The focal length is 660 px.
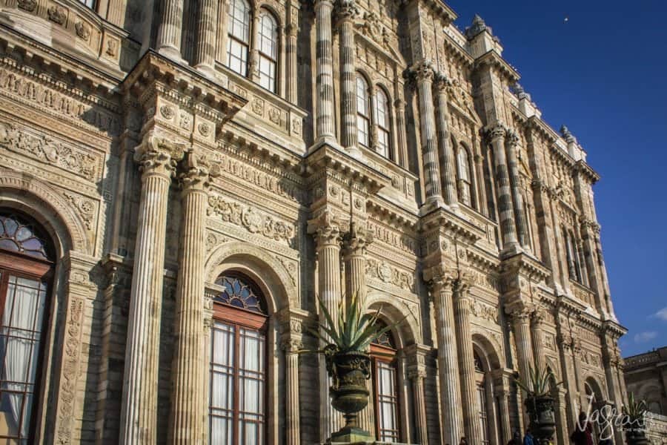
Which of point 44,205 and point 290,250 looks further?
point 290,250

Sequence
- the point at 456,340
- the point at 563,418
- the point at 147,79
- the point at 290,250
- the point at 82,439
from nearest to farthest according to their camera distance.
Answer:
1. the point at 82,439
2. the point at 147,79
3. the point at 290,250
4. the point at 456,340
5. the point at 563,418

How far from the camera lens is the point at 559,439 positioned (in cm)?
2191

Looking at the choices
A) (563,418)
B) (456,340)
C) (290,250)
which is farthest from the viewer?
(563,418)

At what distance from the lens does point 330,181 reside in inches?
632

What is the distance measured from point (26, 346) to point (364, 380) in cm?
563

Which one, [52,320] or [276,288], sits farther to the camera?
[276,288]

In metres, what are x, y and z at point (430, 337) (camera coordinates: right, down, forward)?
(2.72, 3.22, 18.48)

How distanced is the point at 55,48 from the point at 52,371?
5.91 meters

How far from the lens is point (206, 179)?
43.3 ft

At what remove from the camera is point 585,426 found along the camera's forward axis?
1316 cm

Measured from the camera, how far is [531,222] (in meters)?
27.1

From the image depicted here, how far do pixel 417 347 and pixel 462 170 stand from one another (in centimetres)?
803

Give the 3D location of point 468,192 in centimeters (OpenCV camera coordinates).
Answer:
(484, -107, 2355)

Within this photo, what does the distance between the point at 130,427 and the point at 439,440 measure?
949cm

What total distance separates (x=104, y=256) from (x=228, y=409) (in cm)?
394

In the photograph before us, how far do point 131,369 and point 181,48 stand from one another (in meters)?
7.48

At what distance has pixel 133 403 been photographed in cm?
1057

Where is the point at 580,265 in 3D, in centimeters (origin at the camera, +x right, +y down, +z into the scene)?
(1158, 200, 3081)

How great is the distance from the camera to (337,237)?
15781mm

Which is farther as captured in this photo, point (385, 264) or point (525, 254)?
point (525, 254)

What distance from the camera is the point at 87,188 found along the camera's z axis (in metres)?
12.2

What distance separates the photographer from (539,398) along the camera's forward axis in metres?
13.9
